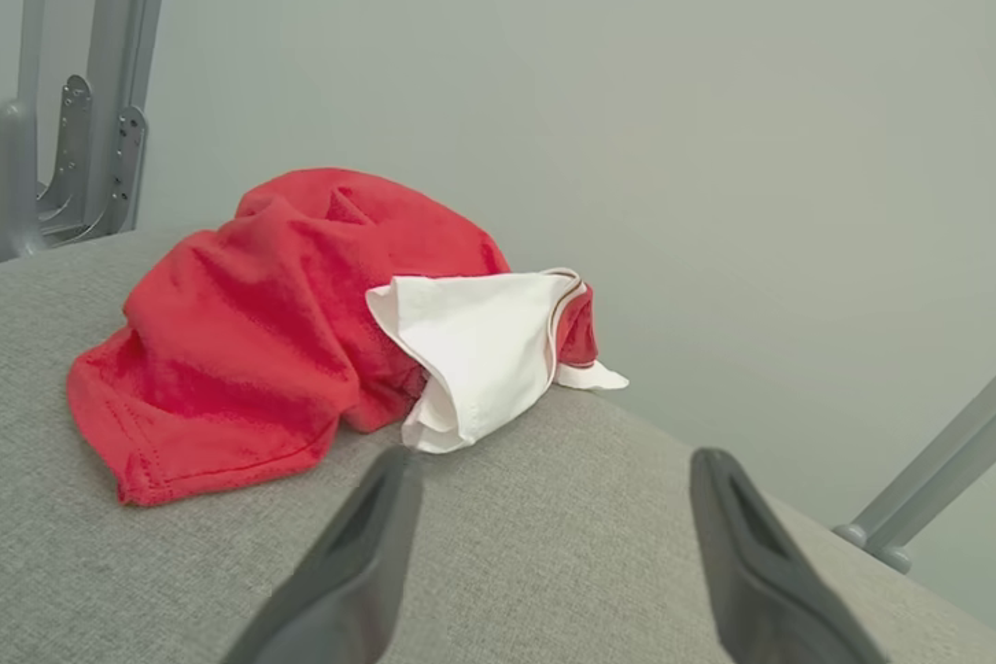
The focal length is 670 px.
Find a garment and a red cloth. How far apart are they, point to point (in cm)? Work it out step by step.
Garment: pixel (471, 325), depth ≈ 31.7 cm
Red cloth: pixel (251, 360), depth ≈ 27.0 cm
Gap across the image ≈ 8.7 cm
Depth gap = 31.7 - 27.0 = 4.7 cm
Total distance = √(gap across the image² + depth gap²) = √(8.7² + 4.7²) = 9.9 cm
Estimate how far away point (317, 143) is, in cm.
74.3
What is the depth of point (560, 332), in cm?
39.2
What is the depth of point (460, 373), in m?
0.29
